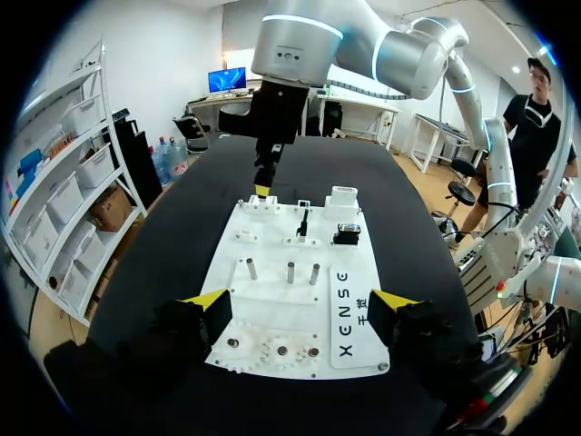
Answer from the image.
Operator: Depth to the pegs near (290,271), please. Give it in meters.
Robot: ~0.232 m
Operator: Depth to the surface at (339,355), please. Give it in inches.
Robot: ~7.1 in
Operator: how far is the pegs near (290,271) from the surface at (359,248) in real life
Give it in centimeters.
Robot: ~13.7 cm
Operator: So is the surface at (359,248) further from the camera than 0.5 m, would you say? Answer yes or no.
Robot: no
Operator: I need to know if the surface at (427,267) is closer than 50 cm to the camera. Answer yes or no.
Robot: yes
